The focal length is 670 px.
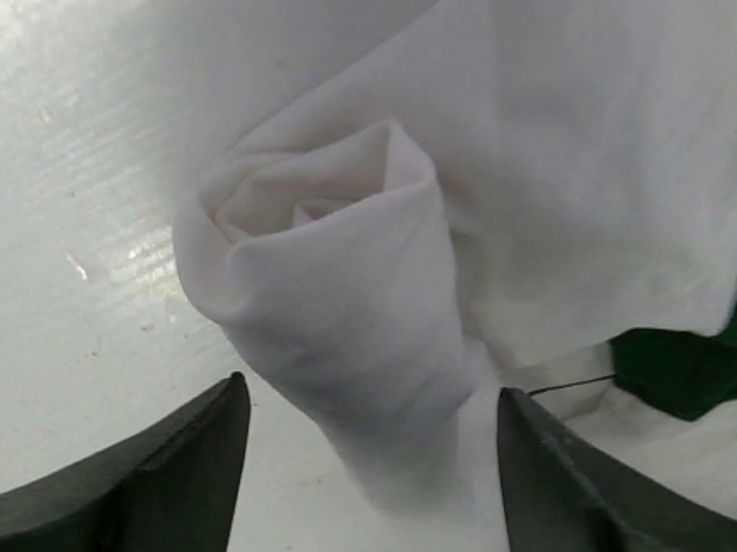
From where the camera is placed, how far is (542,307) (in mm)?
171

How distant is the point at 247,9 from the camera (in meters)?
0.139

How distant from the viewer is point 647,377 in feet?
0.646

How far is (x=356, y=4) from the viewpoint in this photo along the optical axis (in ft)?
0.460

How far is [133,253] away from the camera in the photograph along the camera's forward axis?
0.164 metres

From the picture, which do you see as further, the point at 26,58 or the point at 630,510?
the point at 26,58

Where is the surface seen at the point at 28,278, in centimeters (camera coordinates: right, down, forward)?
(-8.2, 0.1, 16.5)

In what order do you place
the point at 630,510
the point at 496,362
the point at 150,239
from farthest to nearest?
1. the point at 496,362
2. the point at 150,239
3. the point at 630,510

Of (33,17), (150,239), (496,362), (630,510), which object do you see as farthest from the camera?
(496,362)

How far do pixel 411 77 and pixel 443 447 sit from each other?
8.5 centimetres

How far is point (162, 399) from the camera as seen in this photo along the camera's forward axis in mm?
190

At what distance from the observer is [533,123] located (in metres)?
0.146

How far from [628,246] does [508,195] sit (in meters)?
0.032

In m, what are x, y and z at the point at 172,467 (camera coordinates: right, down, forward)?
(-0.028, 0.028, 0.096)

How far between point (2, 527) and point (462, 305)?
0.124 m

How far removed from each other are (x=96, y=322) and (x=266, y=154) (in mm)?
66

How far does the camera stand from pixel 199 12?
5.43 inches

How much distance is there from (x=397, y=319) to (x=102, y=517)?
0.071 metres

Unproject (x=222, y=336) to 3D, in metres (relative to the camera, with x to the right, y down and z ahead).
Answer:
(-0.039, 0.016, 0.181)

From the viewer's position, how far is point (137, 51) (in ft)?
0.461

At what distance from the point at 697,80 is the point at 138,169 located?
12.4cm

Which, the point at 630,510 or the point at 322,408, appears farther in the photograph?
the point at 322,408

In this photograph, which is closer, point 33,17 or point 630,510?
point 630,510
